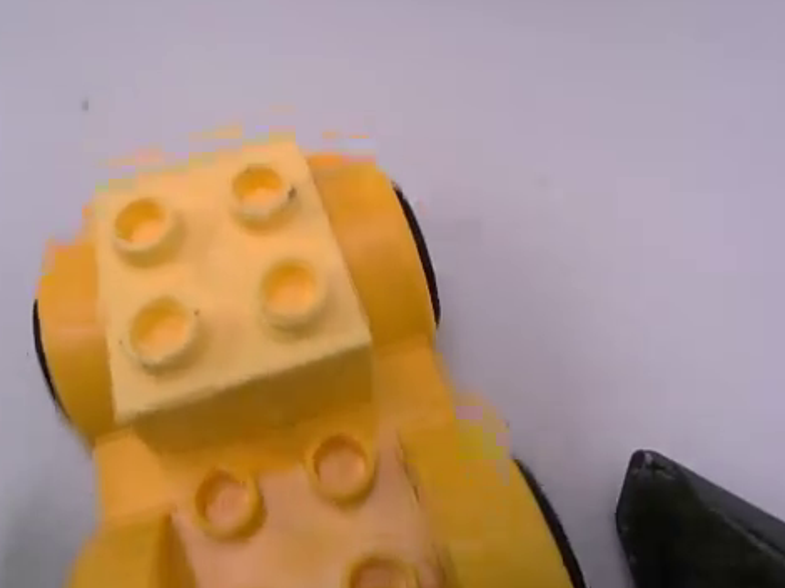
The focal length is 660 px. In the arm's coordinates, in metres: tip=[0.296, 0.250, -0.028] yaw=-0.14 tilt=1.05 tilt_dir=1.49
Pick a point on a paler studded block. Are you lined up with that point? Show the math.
Paler studded block: pixel (221, 279)
Where the gripper would land if lowered vertically: (302, 493)
Error right in the image ≈ -0.007 m
Error up in the image ≈ 0.020 m
Image right, in the arm's axes = (cos(yaw), sin(yaw)) = (cos(-0.14), sin(-0.14)) = (0.990, -0.140)
Image up, in the arm's axes = (-sin(yaw), cos(yaw)) = (0.140, 0.990)
Move = error right · image right + error up · image up = -0.007 · (0.990, -0.140) + 0.020 · (0.140, 0.990) = (-0.004, 0.021) m
Target = tip + move = (0.296, 0.250) + (-0.004, 0.021) = (0.292, 0.271) m
Length of the move = √((-0.004)² + 0.021²) = 0.021 m
Lined up (within 0.02 m)? 0.021 ≥ 0.02, so no
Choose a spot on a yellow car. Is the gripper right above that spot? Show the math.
Yellow car: pixel (388, 364)
Where the gripper would land if lowered vertically: (302, 493)
Error right in the image ≈ 0.014 m
Error up in the image ≈ 0.015 m
Image right, in the arm's axes = (cos(yaw), sin(yaw)) = (cos(-0.14), sin(-0.14)) = (0.990, -0.140)
Image up, in the arm's axes = (-sin(yaw), cos(yaw)) = (0.140, 0.990)
Move = error right · image right + error up · image up = 0.014 · (0.990, -0.140) + 0.015 · (0.140, 0.990) = (0.016, 0.013) m
Target = tip + move = (0.296, 0.250) + (0.016, 0.013) = (0.312, 0.263) m
Length of the move = √(0.016² + 0.013²) = 0.021 m
Lined up (within 0.02 m)? 0.021 ≥ 0.02, so no
